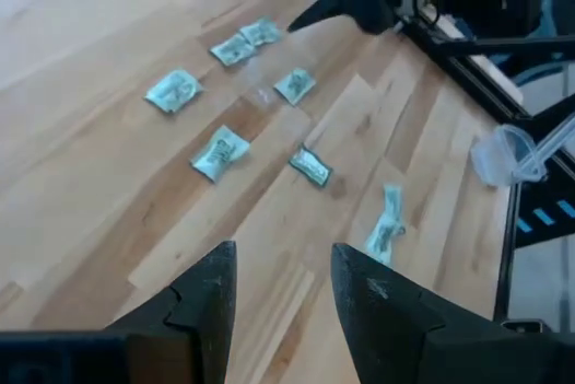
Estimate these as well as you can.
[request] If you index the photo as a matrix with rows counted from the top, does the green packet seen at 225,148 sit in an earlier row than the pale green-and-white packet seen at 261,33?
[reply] no
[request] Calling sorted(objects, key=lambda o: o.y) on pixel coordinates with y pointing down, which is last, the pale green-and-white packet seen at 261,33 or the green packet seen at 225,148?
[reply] the green packet
